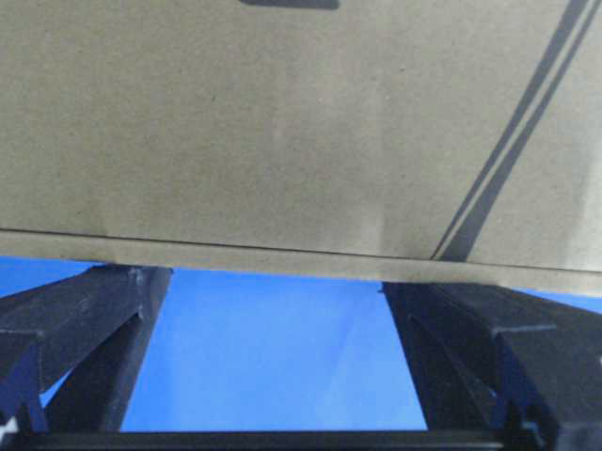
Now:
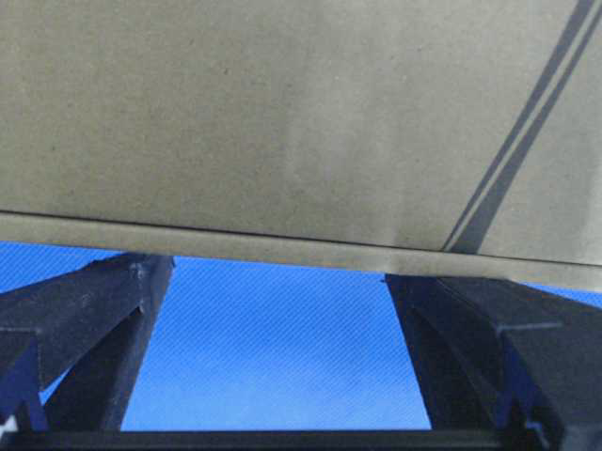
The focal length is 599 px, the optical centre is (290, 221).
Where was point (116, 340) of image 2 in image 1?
on the gripper
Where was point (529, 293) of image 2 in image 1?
on the gripper
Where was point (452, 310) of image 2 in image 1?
on the gripper
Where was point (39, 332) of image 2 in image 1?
on the gripper
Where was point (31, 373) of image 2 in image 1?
on the gripper
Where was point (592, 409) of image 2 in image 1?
on the gripper
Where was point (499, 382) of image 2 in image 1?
on the gripper
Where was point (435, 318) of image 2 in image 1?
on the gripper
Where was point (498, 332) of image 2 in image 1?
on the gripper
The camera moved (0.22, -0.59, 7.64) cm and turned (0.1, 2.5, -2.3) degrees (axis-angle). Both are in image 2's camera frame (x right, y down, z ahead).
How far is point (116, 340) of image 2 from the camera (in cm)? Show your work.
In image 1: it moves with the camera, so can't triangulate
Depth by eye ≈ 13.7 cm
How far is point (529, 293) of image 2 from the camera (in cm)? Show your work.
In image 1: it moves with the camera, so can't triangulate
Depth by eye ≈ 11.3 cm
